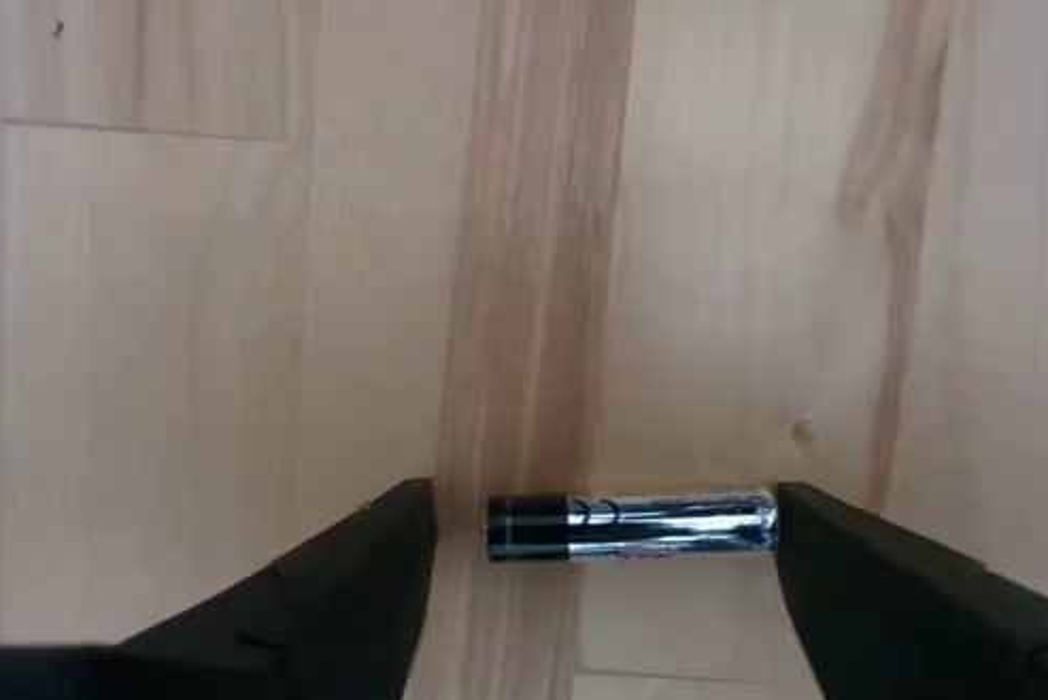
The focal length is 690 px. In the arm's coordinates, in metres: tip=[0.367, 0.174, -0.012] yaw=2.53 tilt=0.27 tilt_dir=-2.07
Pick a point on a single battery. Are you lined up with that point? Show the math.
Single battery: pixel (630, 526)
Spot straight below the gripper: (612, 501)
Offset right in the image ≈ 0.002 m
Offset up in the image ≈ -0.001 m
Image right, in the arm's axes = (cos(yaw), sin(yaw)) = (cos(2.53), sin(2.53)) = (-0.819, 0.574)
Image up, in the arm's axes = (-sin(yaw), cos(yaw)) = (-0.574, -0.819)
Move = offset right * image right + offset up * image up = 0.002 * (-0.819, 0.574) + (-0.001) * (-0.574, -0.819) = (-0.001, 0.002) m
Goal = tip + move = (0.367, 0.174) + (-0.001, 0.002) = (0.366, 0.176) m
Distance to move = sqrt((-0.001)^2 + 0.002^2) = 0.002 m
Lined up (within 0.02 m)? 0.002 < 0.02, so yes
